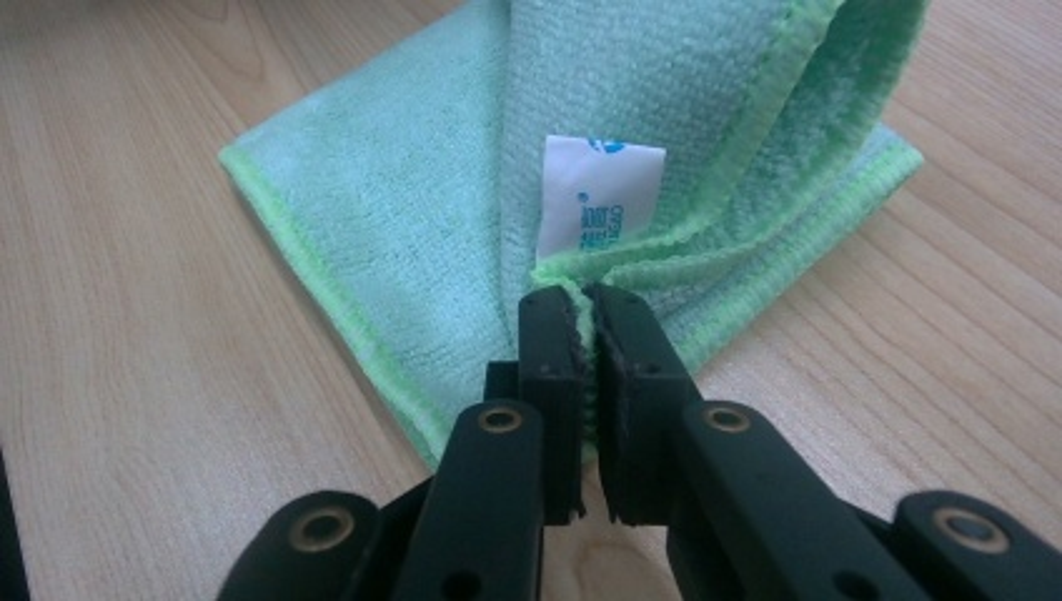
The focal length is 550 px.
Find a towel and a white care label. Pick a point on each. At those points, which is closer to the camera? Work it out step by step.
Towel: at (384, 174), depth ≈ 14.0 cm
White care label: at (602, 174), depth ≈ 9.4 cm
Compare the depths: 9.4 < 14.0
Answer: white care label
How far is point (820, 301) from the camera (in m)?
0.120
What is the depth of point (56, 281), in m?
0.149
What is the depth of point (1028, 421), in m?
0.105
